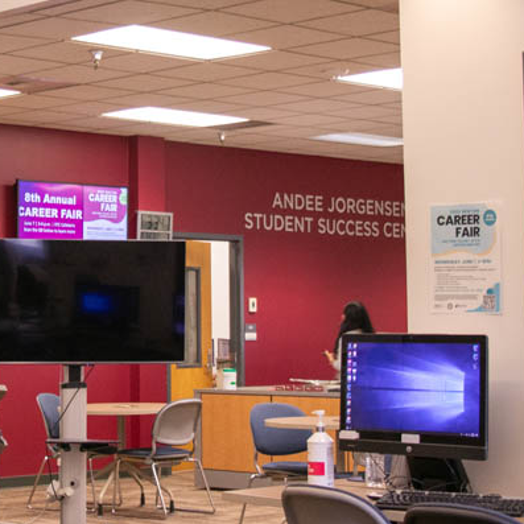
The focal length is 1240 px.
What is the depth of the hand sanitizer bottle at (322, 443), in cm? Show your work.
Edges: (320, 410), (320, 485)
Physical size ≈ 27.0 cm
Size in the image = 485 − 410 = 75 px
Distance = focal length × physical size / size in the image = 1240 × 27.0 / 75 = 446.4 cm
